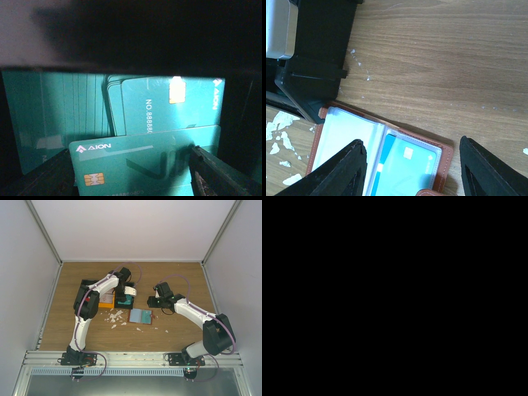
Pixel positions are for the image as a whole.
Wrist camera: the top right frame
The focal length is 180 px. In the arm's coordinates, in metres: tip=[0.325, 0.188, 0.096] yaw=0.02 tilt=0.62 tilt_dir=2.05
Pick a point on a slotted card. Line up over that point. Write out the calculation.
Slotted card: at (407, 164)
Where the gripper would land: (439, 128)
Error right in the image: about -0.030 m
Error up in the image: about -0.034 m
Image right, in the arm's axes = (cos(yaw), sin(yaw)) = (cos(0.02), sin(0.02)) = (1.000, 0.020)
Image up, in the arm's axes = (-sin(yaw), cos(yaw)) = (-0.020, 1.000)
Move = error right * image right + error up * image up = -0.030 * (1.000, 0.020) + (-0.034) * (-0.020, 1.000) = (-0.029, -0.035) m
Target = tip + move = (0.325, 0.188) + (-0.029, -0.035) = (0.296, 0.153) m
Length of the move = sqrt((-0.029)^2 + (-0.035)^2) = 0.045 m
Already lined up (within 0.02 m)? 0.045 >= 0.02, so no
